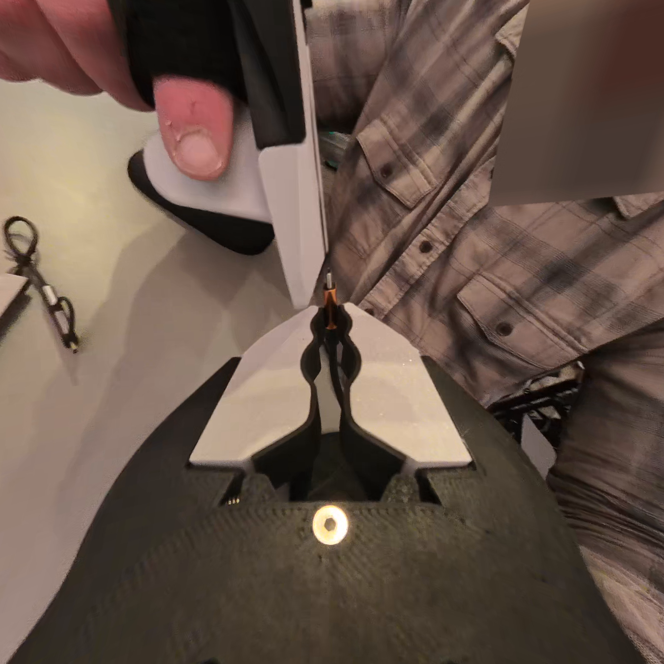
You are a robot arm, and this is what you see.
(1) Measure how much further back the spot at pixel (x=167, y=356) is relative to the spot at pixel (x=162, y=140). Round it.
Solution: 7 inches
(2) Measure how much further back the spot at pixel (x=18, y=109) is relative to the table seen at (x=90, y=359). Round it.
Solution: 3 inches
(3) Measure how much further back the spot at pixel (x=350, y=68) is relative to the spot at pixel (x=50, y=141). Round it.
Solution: 2 inches
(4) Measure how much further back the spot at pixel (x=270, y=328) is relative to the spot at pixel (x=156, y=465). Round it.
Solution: 11 inches
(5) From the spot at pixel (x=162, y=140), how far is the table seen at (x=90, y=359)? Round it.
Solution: 8 inches
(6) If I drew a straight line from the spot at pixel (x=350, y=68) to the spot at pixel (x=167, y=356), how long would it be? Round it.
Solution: 16 inches
